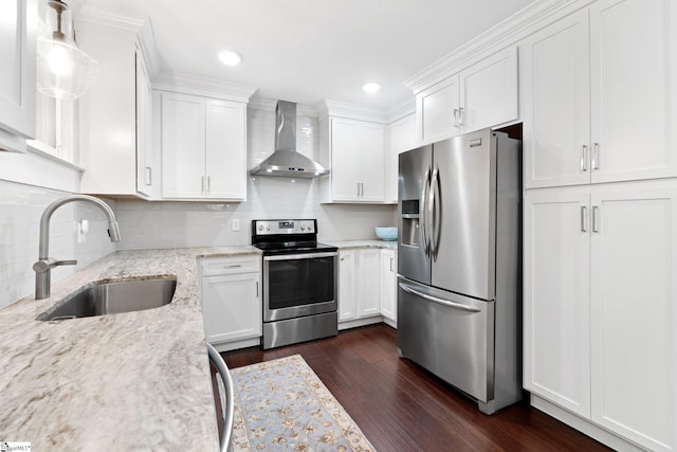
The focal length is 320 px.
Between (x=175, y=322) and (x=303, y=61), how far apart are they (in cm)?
230

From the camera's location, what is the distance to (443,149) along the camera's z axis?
7.17 feet

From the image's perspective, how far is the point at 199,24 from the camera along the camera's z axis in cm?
210

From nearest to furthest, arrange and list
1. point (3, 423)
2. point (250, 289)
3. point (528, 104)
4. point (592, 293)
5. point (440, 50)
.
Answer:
point (3, 423) → point (592, 293) → point (528, 104) → point (440, 50) → point (250, 289)

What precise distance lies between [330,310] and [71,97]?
8.28 feet

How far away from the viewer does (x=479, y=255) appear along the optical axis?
1.97 metres

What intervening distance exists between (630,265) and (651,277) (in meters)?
0.09

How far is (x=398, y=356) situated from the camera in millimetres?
2775

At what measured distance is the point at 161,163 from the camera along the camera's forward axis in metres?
2.83

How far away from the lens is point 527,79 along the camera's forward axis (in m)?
1.98

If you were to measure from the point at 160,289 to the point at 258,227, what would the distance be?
170 cm

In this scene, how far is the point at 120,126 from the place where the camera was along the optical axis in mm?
2051

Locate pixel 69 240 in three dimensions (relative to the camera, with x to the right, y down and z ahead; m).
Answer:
(-1.49, 0.08, 1.79)

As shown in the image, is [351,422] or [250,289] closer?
[351,422]

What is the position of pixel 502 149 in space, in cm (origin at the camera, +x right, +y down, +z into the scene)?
(99, -46, 195)

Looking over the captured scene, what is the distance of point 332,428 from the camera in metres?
1.83

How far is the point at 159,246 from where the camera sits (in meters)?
3.07

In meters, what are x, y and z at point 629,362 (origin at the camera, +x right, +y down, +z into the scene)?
(1.39, 0.65, 1.54)

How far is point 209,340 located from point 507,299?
2317 mm

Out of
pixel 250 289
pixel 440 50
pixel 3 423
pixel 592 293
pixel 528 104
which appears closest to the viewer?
pixel 3 423

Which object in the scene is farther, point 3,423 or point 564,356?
point 564,356

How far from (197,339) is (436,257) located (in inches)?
69.1

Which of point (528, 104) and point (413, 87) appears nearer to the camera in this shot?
point (528, 104)
